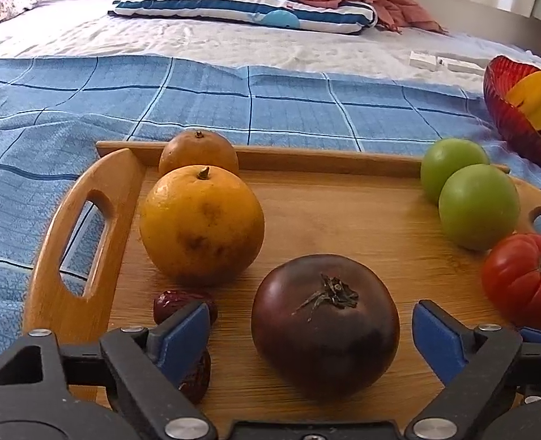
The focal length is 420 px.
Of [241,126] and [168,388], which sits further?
[241,126]

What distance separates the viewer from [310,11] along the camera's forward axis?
971mm

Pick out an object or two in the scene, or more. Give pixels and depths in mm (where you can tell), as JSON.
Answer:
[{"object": "red glass bowl", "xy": [514, 113]}, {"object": "dark purple tomato", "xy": [326, 326], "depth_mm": 161}, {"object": "red ribbed tomato", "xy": [531, 278], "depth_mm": 205}, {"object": "wooden tray", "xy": [356, 215], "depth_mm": 305}]

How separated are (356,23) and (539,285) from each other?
37.95 inches

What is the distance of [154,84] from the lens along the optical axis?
493 millimetres

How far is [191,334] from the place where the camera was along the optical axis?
13.1 centimetres

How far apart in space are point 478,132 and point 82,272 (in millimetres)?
496

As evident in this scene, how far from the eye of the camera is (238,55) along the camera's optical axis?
71.5cm

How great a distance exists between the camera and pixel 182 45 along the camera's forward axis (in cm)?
73.7

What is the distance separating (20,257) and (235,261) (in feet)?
0.471

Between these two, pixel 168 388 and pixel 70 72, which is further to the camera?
pixel 70 72

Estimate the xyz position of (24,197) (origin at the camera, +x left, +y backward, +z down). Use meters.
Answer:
(0.191, -0.286, -0.015)

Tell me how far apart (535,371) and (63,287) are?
194 mm

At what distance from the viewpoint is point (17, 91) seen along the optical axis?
0.438 metres

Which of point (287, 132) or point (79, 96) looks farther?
point (79, 96)

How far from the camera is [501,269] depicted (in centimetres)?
21.8

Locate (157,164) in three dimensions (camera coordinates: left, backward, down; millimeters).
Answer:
(91, -328, -44)

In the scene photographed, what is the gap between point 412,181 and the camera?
35.4 centimetres
